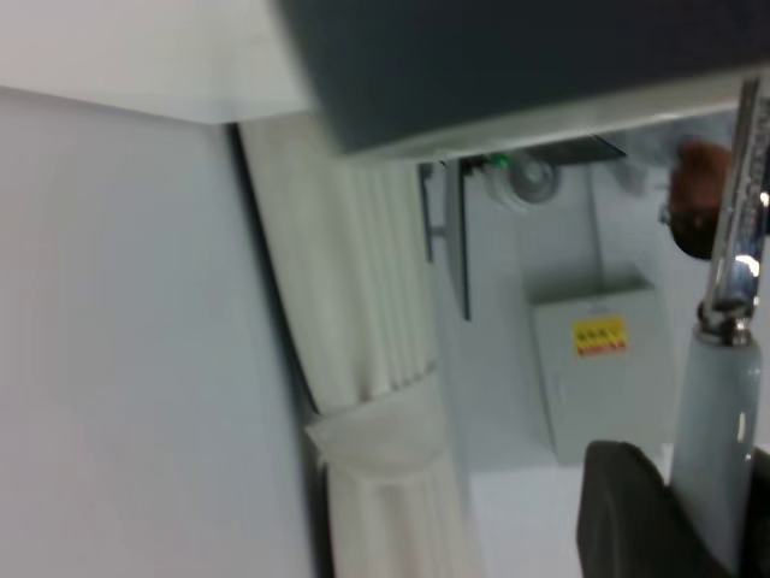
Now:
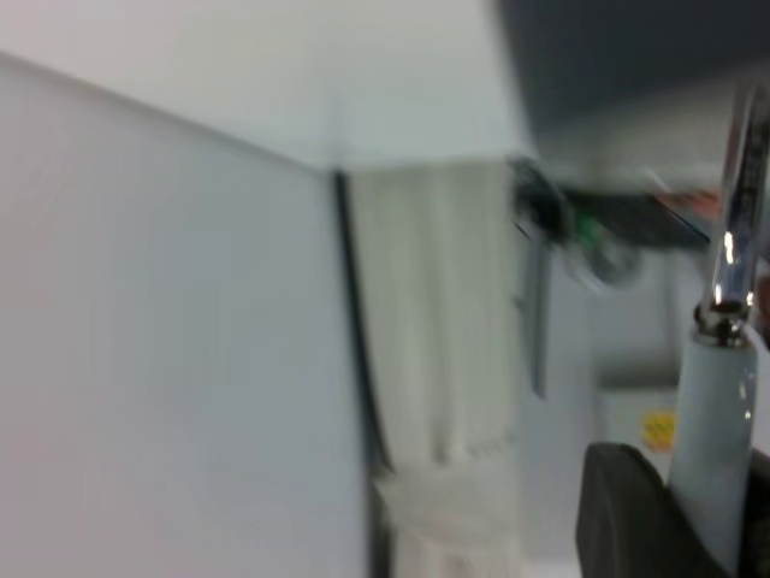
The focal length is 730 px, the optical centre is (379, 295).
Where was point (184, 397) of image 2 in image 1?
[83, 376]
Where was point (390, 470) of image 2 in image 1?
[318, 414]
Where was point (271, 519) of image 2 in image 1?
[195, 479]
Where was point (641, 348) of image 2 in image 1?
[566, 261]
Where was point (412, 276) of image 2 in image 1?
[319, 222]
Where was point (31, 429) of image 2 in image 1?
out of view
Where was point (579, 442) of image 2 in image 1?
[513, 357]
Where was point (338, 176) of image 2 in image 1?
[233, 126]
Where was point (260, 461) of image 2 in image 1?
[176, 426]
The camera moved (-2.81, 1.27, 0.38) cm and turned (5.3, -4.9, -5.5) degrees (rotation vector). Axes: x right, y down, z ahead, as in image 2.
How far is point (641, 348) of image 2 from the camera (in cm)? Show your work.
Same point in image 1: (566, 261)
Lens distortion: small
Corrected for the turn = (566, 261) rotated by (-5.3, 4.9, 5.5) degrees = (634, 350)
Disparity in x = 634 − 641 = -7 px, too small to triangulate
Estimated depth ≈ 359.1 cm
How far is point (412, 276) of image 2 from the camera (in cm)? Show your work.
Same point in image 1: (319, 222)
Lens distortion: small
Corrected for the turn = (319, 222) rotated by (-5.3, 4.9, 5.5) degrees = (386, 287)
Disparity in x = 386 − 412 = -26 px
Pixels from centre = 386 − 379 = 7 px
Depth = (focal length × move right − pixels from centre × move ahead) / disparity = (730 × (-2.81) − 7 × 0.38) / (-26) = (-2051.3 − 2.66) / (-26) = -2053.96 / (-26) = 79.0 cm
